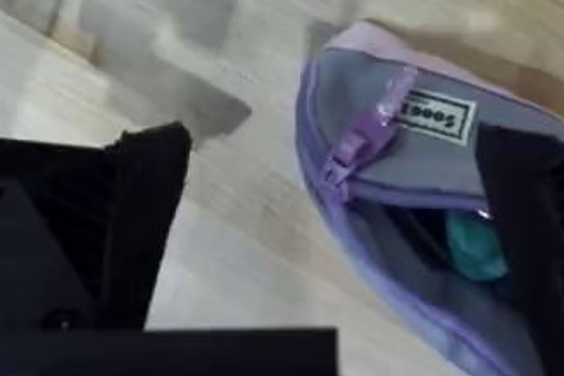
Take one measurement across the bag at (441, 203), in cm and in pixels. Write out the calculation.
Actual size ≈ 10.3 cm
Opposite edges: (391, 305), (499, 89)
Size in pixels = sqrt((499 - 391)^2 + (305 - 89)^2) = 241 px
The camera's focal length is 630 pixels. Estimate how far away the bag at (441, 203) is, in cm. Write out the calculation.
Depth = focal length * actual size / size in pixels = 630 * 10.3 / 241 = 26.9 cm
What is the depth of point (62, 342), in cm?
10.0
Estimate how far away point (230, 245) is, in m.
0.38
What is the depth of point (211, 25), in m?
0.35
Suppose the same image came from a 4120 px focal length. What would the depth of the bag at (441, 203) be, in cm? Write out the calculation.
Depth = focal length * actual size / size in pixels = 4120 * 10.3 / 241 = 176.1 cm
